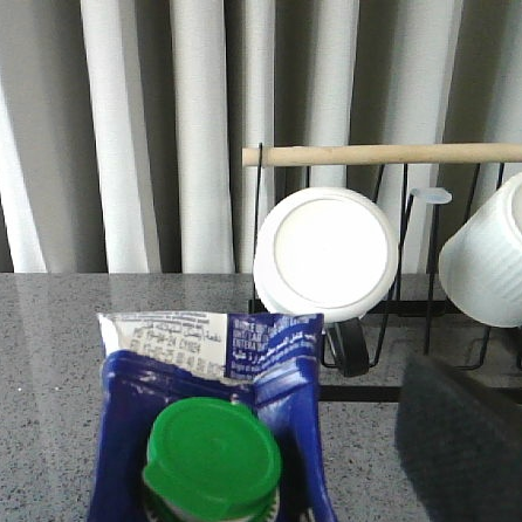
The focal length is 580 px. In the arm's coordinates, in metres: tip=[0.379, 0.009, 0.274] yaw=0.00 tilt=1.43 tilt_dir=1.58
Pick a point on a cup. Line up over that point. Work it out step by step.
Cup: at (507, 266)
Going straight down, the gripper lands at: (200, 468)
Offset right in the picture ~ 0.191 m
Offset up in the picture ~ 0.226 m
Picture right, in the arm's axes = (cos(yaw), sin(yaw)) = (cos(0.00), sin(0.00)) = (1.000, 0.000)
Picture up, in the arm's axes = (-sin(yaw), cos(yaw)) = (0.000, 1.000)
Move = offset right * picture right + offset up * picture up = 0.191 * (1.000, 0.000) + 0.226 * (0.000, 1.000) = (0.191, 0.226) m
Target = tip + move = (0.379, 0.009) + (0.191, 0.226) = (0.570, 0.235) m
Distance to move = sqrt(0.191**2 + 0.226**2) = 0.296 m
Lined up before the move (within 0.02 m)? 0.296 >= 0.02, so no
